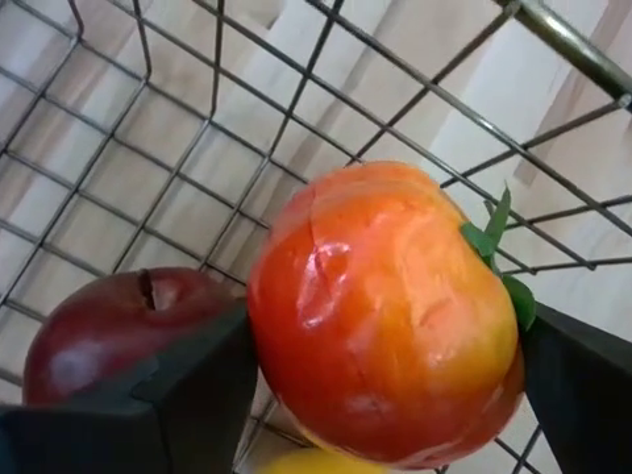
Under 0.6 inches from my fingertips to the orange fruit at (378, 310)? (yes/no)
no

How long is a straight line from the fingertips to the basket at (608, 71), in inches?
about 2.8 inches

